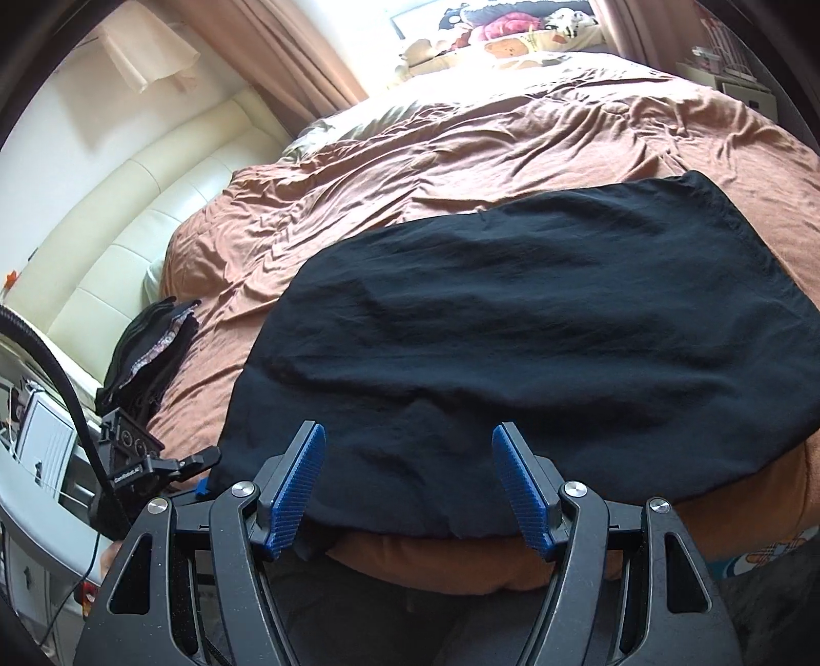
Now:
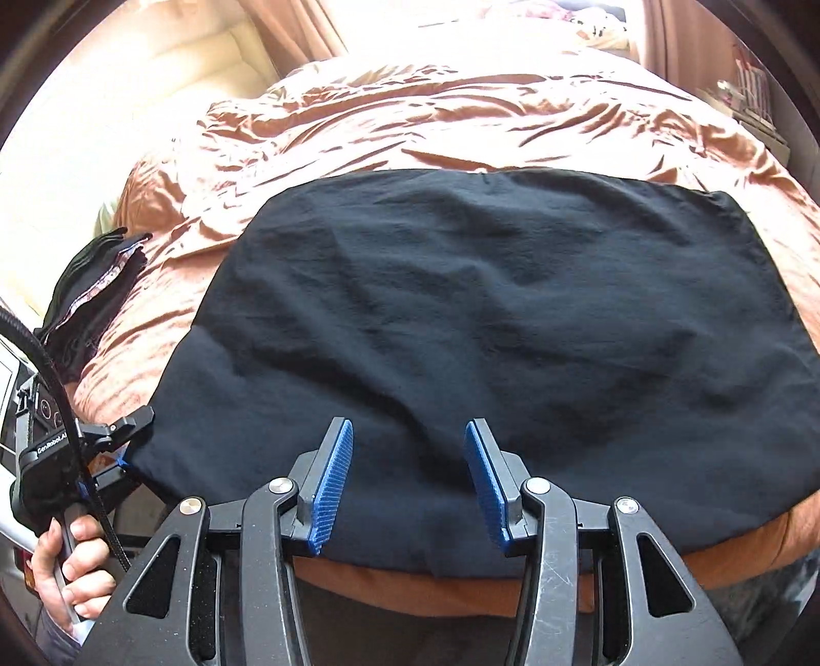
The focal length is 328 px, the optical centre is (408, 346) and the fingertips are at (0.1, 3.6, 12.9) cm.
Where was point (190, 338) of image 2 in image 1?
[248, 379]
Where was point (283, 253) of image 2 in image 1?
[322, 302]
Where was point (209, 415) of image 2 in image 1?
[275, 439]
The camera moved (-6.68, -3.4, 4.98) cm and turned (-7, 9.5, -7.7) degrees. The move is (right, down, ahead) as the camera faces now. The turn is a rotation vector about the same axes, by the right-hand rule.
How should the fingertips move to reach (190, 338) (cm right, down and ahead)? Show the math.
Same point in image 1: (248, 379)
Lens distortion: too large to triangulate
Estimated depth ≈ 24.6 cm
Right of the camera ≈ -19.6 cm
Down from the camera ≈ -0.7 cm
Offset = (right, down, depth) − fingertips = (-19.6, -0.7, 24.6) − (0.1, 3.6, 12.9) = (-19.7, -4.3, 11.7) cm
Between the fingers? no
